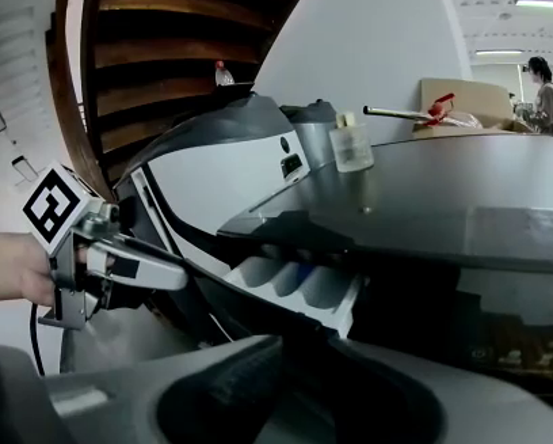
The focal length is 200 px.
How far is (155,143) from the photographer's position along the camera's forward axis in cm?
54.5

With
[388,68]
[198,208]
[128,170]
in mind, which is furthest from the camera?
[388,68]

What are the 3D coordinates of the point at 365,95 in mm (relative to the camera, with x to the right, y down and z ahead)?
(604, -913, 1254)

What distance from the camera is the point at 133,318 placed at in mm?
1818

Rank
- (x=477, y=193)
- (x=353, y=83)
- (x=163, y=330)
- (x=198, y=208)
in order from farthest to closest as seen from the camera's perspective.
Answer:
1. (x=163, y=330)
2. (x=353, y=83)
3. (x=198, y=208)
4. (x=477, y=193)

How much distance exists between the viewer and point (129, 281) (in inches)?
7.19

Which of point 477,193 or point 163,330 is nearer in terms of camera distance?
point 477,193

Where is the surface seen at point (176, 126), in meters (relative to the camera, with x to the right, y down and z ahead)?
(-0.277, -0.262, 0.524)

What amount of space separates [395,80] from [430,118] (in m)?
0.682

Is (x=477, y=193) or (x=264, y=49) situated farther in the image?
(x=264, y=49)

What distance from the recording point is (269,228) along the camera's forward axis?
20.0 centimetres

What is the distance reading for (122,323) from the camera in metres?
1.788

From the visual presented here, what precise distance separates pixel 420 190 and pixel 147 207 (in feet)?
2.291

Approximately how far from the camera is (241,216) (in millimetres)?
289

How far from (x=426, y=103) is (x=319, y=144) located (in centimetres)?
73.3

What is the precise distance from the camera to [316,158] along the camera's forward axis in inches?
42.68

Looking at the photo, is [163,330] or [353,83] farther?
[163,330]

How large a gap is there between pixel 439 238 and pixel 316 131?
1070mm

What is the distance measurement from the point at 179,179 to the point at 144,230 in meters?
0.307

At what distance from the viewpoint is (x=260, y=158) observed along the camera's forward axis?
535mm

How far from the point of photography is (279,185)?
576 millimetres

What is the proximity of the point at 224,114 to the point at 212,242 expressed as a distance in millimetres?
331

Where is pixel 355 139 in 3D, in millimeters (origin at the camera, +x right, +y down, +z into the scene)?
(128, -139, 311)
